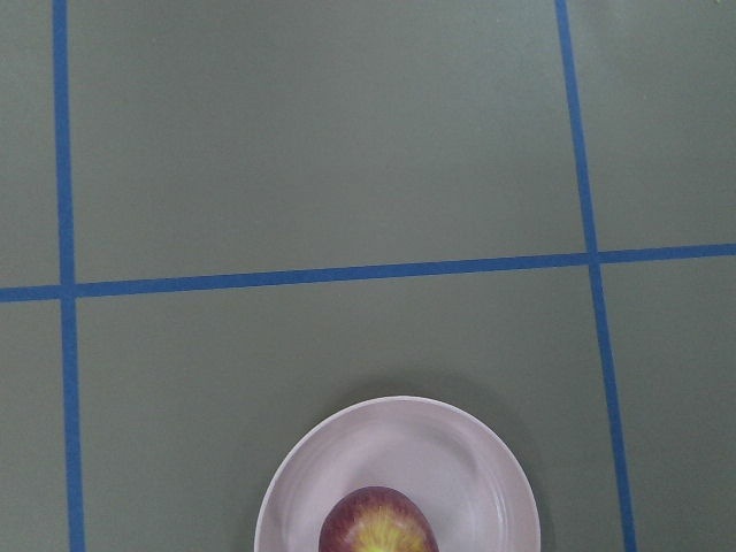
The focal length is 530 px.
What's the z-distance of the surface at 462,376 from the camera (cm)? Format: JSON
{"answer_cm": 41.6}
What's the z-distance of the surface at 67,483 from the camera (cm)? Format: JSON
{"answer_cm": 37.1}
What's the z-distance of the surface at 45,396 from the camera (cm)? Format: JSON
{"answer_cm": 37.5}
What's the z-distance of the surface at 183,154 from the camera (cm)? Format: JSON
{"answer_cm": 40.5}
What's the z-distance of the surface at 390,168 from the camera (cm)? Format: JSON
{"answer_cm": 42.5}
